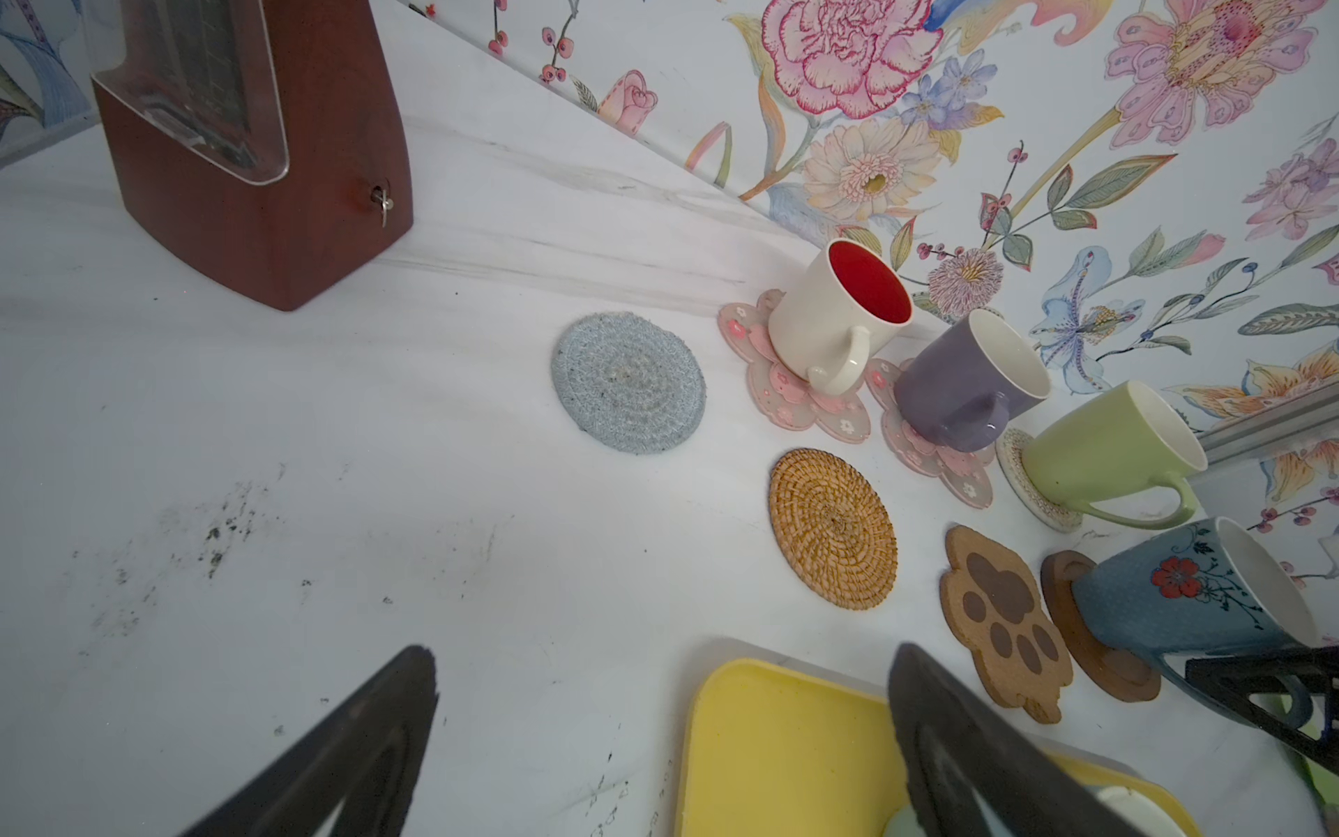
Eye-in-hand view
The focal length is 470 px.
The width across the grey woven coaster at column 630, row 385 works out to 10 cm.
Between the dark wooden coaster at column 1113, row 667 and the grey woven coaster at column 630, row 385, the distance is 43 cm.
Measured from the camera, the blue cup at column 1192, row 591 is 32 cm away.
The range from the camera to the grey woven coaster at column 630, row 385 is 31 cm.
